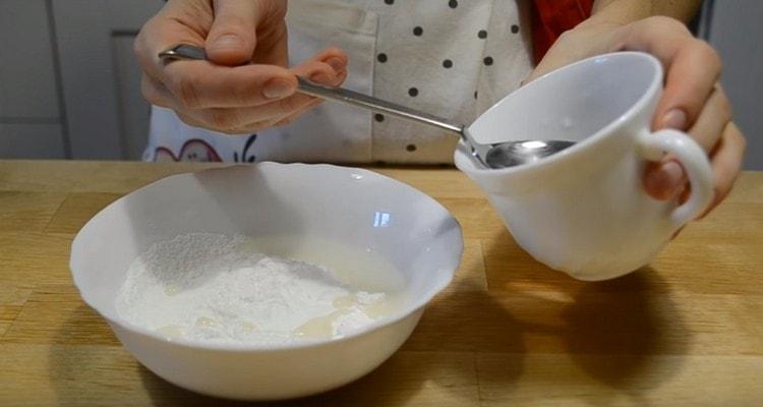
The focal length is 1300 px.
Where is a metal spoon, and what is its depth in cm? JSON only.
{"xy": [378, 105], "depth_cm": 58.6}
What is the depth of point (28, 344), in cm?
57.1
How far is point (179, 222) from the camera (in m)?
0.622
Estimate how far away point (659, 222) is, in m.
0.522
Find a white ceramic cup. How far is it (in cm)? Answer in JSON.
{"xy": [591, 172], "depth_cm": 50.0}
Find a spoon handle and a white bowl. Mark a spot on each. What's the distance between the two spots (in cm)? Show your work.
Spoon handle: pixel (333, 93), depth ~ 59.0 cm
White bowl: pixel (272, 215), depth ~ 63.6 cm
Difference across the image ~ 6.4 cm
Depth difference = 63.6 - 59.0 = 4.6 cm
Straight-line distance = sqrt(difference across the image**2 + depth difference**2) = sqrt(6.4**2 + 4.6**2) = 7.9 cm
